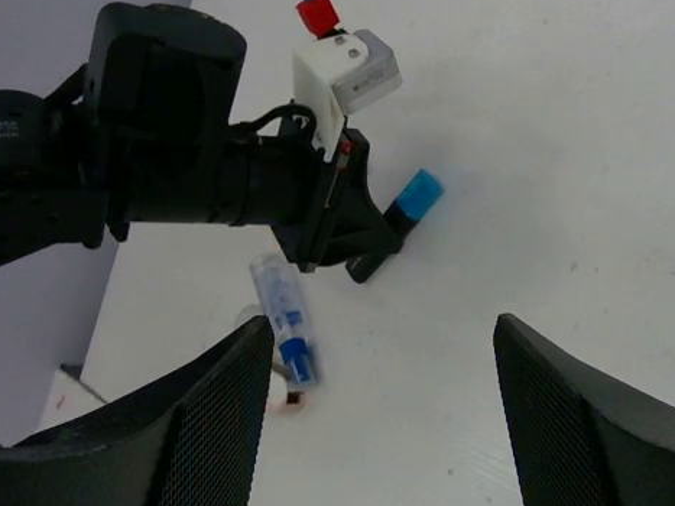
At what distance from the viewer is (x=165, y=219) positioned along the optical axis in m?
0.34

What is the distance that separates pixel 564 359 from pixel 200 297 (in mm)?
563

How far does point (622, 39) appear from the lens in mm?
353

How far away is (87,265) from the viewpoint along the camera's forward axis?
2.712ft

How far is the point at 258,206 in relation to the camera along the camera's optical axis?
355mm

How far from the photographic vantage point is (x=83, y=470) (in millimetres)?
58

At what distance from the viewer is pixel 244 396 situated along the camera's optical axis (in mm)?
115

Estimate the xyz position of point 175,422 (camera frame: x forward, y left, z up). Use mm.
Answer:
(83, 23, -24)

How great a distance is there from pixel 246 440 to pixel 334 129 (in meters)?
0.24

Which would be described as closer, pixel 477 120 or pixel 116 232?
pixel 116 232

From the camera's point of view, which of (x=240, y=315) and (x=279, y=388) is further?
(x=240, y=315)

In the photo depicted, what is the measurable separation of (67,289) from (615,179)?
2.388 ft

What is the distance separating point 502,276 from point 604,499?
1.058 ft

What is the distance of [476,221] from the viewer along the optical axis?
0.41m

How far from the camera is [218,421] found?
99 mm

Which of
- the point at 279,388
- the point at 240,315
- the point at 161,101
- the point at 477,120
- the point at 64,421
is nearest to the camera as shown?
the point at 161,101

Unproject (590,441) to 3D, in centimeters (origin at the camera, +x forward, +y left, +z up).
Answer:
(7.4, -3.4, -2.6)

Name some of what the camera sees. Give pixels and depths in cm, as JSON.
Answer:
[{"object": "blue-capped highlighter", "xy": [418, 195], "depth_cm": 42.3}]
